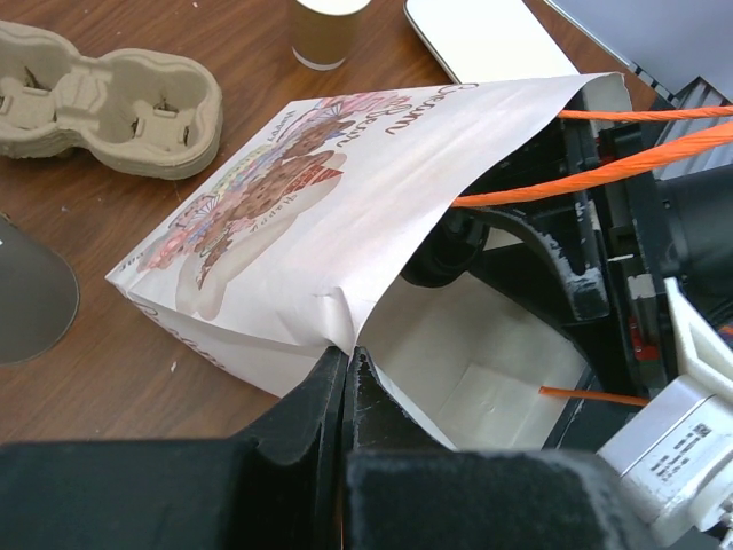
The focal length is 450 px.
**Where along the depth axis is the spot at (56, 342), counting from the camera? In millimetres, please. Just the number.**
366

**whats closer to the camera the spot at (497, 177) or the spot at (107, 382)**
spot at (497, 177)

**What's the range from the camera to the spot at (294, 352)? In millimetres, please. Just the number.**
149

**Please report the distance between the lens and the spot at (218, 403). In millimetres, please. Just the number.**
381

